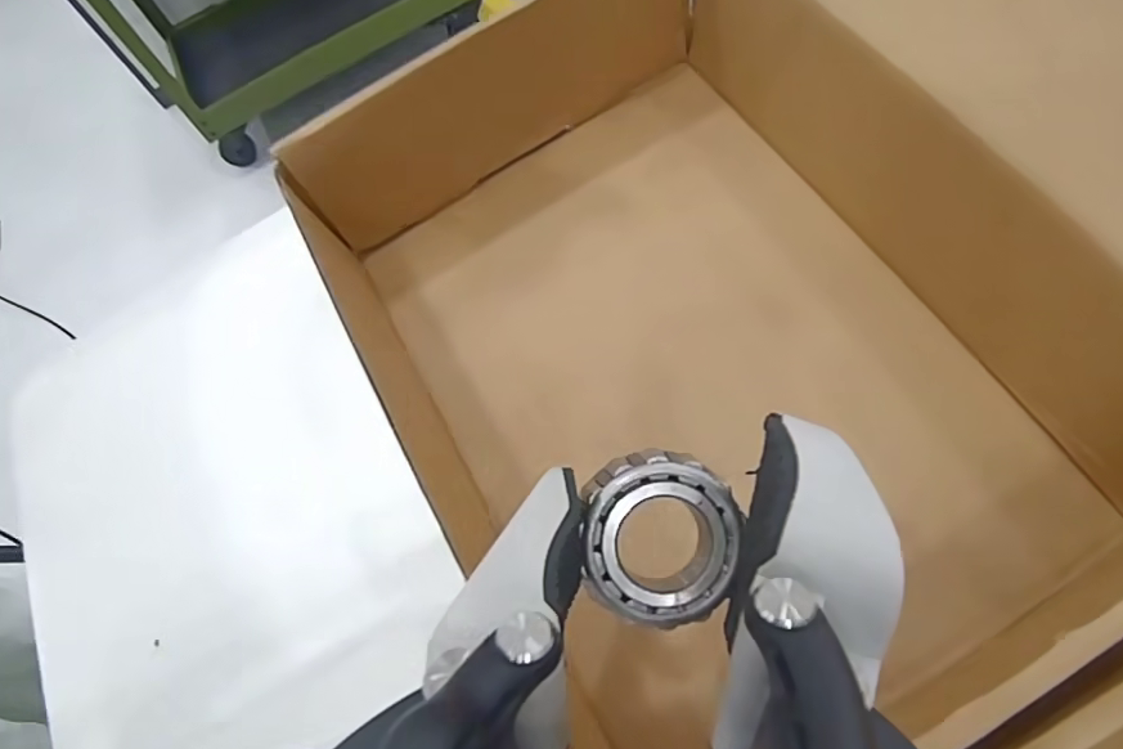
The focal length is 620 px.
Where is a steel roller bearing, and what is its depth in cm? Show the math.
Pixel: (665, 604)
Opposite edges: (661, 452), (667, 628)
Span in the image = sqrt((667 - 661)**2 + (628 - 452)**2) = 176 px
Physical span ~ 3.4 cm
Depth = focal length * physical span / span in the image = 620 * 3.4 / 176 = 12.0 cm
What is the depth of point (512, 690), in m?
0.080
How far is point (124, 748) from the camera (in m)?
0.254
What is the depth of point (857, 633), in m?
0.084
